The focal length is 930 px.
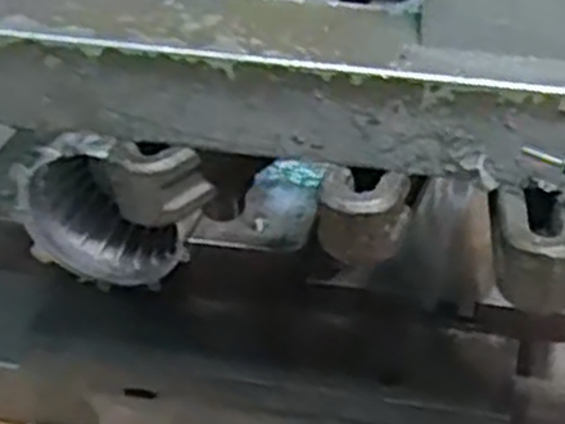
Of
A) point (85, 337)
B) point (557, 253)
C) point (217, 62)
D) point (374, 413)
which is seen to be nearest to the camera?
point (557, 253)

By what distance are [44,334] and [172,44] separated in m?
0.278

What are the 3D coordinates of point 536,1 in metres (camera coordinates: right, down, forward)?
(0.085, -0.071, 0.310)

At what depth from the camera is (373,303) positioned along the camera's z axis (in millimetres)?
541

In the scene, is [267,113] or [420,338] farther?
[420,338]

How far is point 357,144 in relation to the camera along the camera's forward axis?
33.7 centimetres

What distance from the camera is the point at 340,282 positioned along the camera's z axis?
0.536 meters

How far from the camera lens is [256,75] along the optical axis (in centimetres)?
33.1

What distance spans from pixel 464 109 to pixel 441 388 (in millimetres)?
241

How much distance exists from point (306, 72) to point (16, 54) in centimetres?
11.0

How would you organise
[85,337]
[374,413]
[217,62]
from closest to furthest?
[217,62] < [374,413] < [85,337]

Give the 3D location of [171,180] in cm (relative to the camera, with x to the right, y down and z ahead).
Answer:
(-4.0, -1.1, 35.5)

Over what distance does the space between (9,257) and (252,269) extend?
170 mm

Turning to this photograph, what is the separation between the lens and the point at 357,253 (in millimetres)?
335

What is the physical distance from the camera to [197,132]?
1.155ft

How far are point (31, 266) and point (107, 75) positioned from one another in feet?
1.028

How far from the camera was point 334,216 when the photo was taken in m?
0.332

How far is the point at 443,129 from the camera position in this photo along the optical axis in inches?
12.61

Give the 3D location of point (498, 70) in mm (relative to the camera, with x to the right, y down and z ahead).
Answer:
(73, -48, 310)

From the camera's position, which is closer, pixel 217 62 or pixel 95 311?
pixel 217 62

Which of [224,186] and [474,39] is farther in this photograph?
[224,186]

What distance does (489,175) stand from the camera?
0.325m

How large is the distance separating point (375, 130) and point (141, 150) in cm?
9.3
